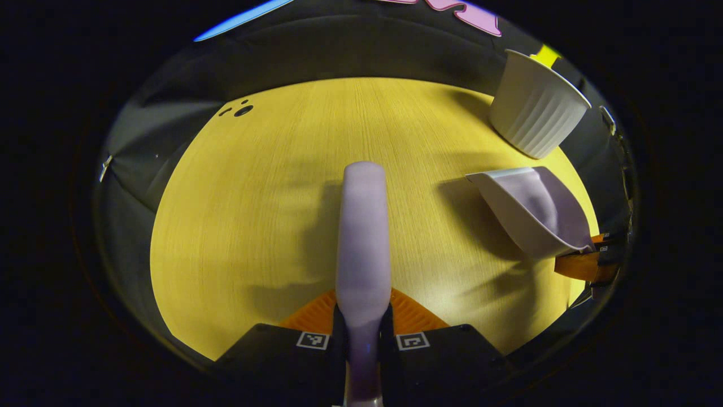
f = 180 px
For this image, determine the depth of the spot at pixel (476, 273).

16.2 centimeters

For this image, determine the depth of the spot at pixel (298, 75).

35.0 centimeters

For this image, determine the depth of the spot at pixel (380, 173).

14.0 centimeters

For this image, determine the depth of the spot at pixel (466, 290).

15.3 centimeters

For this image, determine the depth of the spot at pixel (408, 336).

6.2 centimeters

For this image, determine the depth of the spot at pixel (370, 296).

9.5 centimeters

